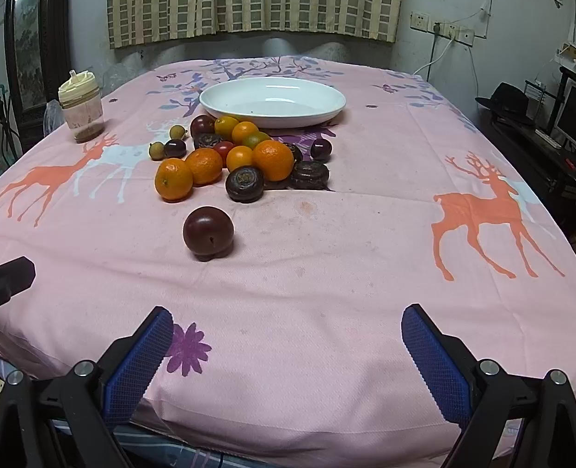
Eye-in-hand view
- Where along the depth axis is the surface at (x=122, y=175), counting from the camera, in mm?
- The surface at (x=122, y=175) sits about 321 mm away.
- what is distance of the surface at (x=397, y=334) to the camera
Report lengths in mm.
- I'd say 170 mm.
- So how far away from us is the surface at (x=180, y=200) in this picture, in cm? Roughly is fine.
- Its depth is about 28 cm.
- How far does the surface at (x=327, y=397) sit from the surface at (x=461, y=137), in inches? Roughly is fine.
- That's roughly 19 in.
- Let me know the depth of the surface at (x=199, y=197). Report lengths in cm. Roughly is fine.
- Somewhere near 28 cm.
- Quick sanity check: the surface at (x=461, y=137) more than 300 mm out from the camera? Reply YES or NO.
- YES
